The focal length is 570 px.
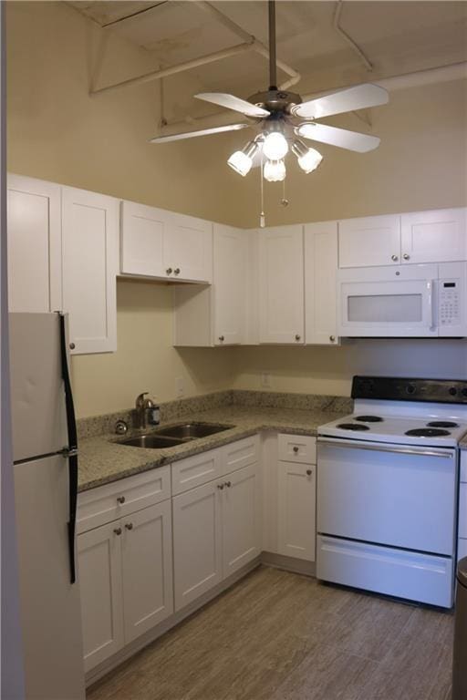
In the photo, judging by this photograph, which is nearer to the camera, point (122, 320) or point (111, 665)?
point (111, 665)

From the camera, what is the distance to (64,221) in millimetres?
2590

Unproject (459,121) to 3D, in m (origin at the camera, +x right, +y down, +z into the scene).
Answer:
(1.41, -1.43, 3.56)

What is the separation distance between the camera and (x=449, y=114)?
3.59m

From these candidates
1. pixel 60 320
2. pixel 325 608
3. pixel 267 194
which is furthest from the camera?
pixel 267 194

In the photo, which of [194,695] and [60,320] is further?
[194,695]

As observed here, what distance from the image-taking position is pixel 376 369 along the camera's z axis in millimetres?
3875

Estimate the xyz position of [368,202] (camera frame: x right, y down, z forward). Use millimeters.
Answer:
(919, -1006, 3898)

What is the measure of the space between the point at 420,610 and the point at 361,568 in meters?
0.37

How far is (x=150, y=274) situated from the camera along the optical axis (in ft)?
10.3

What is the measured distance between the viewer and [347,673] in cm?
254

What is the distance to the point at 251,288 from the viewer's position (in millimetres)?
4004

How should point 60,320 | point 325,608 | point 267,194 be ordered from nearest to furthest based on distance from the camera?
point 60,320 → point 325,608 → point 267,194

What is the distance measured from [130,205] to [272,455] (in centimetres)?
172

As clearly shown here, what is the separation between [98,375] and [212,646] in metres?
1.54

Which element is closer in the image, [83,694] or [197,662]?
[83,694]

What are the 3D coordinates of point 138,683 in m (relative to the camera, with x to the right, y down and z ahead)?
(-0.41, 1.45, 2.48)

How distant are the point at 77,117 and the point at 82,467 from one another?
1.90m

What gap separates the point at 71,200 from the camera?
104 inches

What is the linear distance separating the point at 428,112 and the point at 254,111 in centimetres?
202

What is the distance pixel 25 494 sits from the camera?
1931mm

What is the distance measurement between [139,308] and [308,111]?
1.78 m

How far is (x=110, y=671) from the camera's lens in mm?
2537
